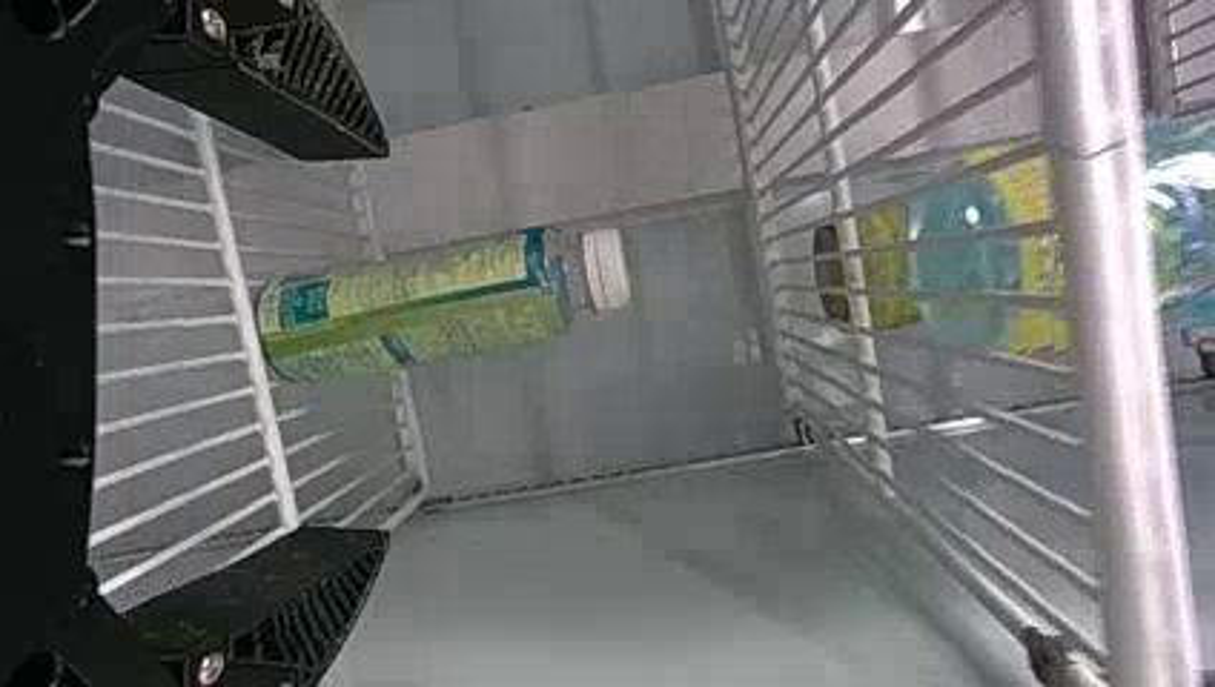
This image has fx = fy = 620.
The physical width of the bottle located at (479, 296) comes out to 0.053 m.
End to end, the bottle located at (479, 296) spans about 0.179 m.
